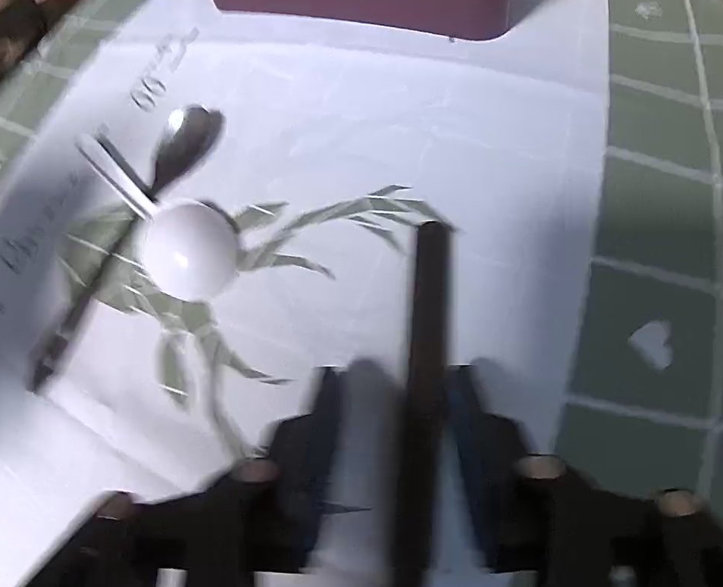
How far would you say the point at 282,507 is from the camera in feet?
0.26

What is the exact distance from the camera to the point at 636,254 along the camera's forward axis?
0.443 feet

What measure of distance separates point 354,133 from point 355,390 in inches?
3.93

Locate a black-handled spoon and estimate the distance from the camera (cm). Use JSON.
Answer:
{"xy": [430, 324], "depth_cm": 13.8}

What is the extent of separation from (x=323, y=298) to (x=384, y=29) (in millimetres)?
143

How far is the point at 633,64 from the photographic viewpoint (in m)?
0.17

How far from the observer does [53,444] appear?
0.14 m

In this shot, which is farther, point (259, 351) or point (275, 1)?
point (275, 1)

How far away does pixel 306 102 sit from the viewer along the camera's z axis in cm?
18.8

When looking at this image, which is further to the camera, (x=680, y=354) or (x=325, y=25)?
(x=325, y=25)

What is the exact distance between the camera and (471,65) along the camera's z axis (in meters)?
0.18

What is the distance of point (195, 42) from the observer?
0.23m

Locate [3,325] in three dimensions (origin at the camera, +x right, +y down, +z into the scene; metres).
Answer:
(-0.166, 0.018, 0.169)

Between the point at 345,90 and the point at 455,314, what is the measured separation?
0.365 feet

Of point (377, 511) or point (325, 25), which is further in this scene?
point (325, 25)

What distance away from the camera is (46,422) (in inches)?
5.72

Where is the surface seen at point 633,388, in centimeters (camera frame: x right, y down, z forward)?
(7.9, 2.9, 11.8)

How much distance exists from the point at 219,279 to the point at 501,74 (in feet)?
0.47
